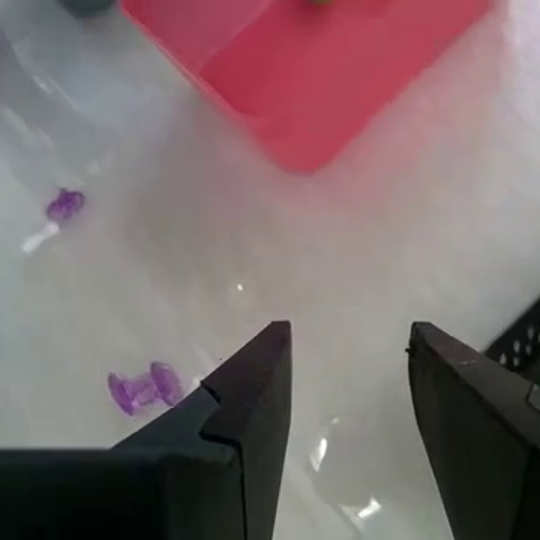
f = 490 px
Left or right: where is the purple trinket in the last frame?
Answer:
left
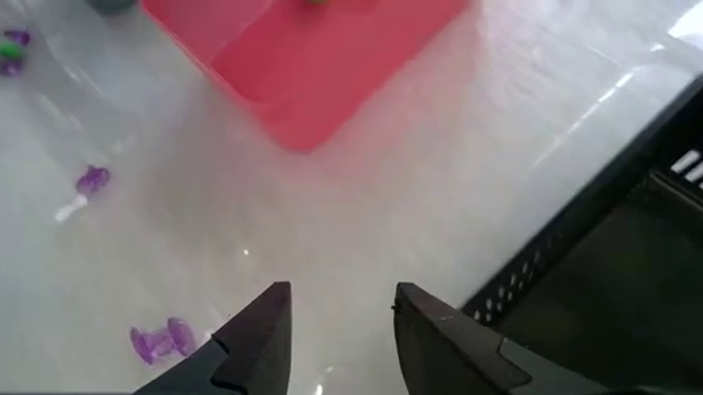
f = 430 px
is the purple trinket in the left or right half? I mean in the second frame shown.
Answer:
left
